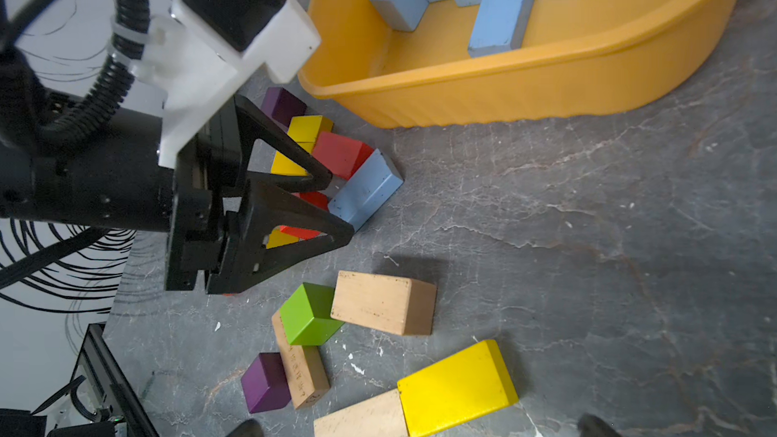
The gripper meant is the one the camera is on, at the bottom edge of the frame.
<question>Give the end-effector-frame move to the yellow tub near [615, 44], all three parts.</question>
<answer>6.3 centimetres right / 9.7 centimetres up / 6.1 centimetres forward.</answer>
<question>Shift the hand to face the red block near [341, 152]: how much over and up or down?</question>
<answer>6.6 centimetres left / 3.6 centimetres up.</answer>
<question>Work out where to send the fingers, relative to themselves, to reach the blue block near [377, 181].</question>
<answer>3.3 centimetres left / 2.5 centimetres up / 16.3 centimetres forward.</answer>
<question>Tell the distance of the fingers tips to the plain-wood block near [377, 301].</question>
<answer>9.8 centimetres.</answer>
<question>So is the yellow brick near [464, 388] left of the fingers, or right of them?</question>
<answer>Right.</answer>
<question>fingertips to the yellow brick near [464, 388], forward component along the gripper's pointing direction only?</question>
<answer>5.5 centimetres.</answer>
